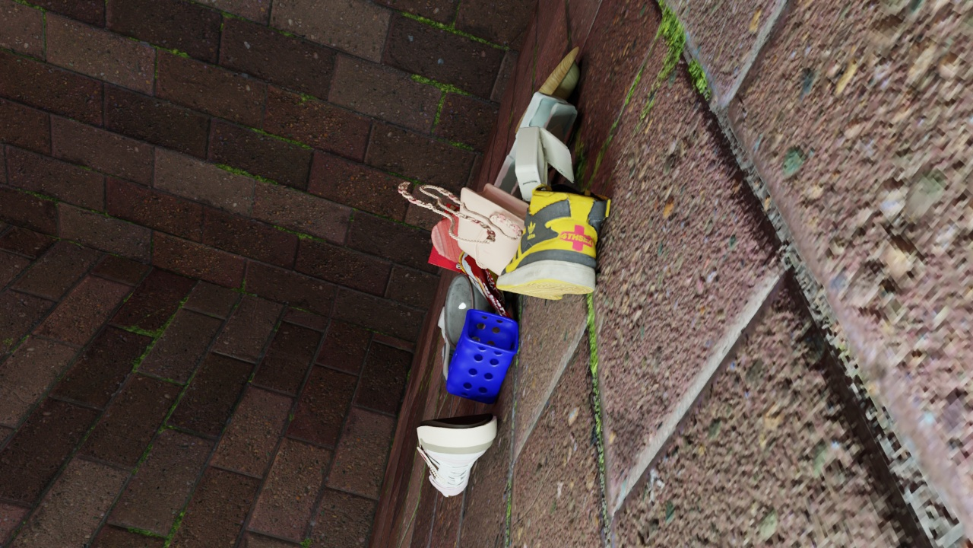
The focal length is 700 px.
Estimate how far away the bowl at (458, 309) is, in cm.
133.5
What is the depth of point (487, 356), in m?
1.04
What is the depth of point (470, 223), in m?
0.92
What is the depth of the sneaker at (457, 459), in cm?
105.8
